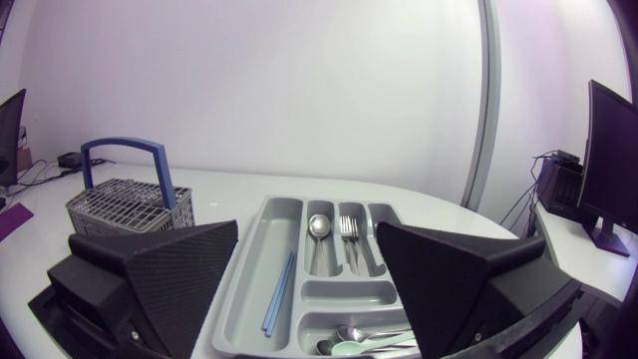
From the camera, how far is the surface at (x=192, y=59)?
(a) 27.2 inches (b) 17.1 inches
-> a
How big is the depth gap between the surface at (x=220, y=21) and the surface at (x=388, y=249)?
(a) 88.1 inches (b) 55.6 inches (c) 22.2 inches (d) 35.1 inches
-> c
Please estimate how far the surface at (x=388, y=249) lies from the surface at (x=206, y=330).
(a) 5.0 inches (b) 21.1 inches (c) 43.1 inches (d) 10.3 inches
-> d
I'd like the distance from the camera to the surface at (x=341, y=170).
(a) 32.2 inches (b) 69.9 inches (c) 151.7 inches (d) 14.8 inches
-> a
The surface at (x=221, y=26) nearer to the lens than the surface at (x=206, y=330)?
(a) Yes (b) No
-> b
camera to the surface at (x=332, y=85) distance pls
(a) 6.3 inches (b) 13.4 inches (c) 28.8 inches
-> c
